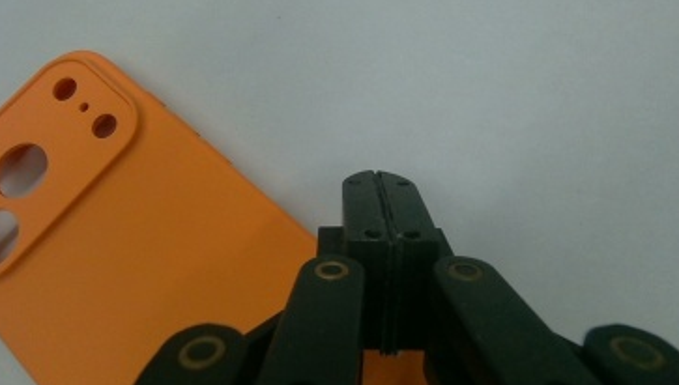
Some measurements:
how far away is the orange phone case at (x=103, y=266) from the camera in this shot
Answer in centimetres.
~10.3 cm
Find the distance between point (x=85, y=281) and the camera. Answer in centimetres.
~9.8 cm
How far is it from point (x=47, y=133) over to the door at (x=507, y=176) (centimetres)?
No door in view, so I can't say.
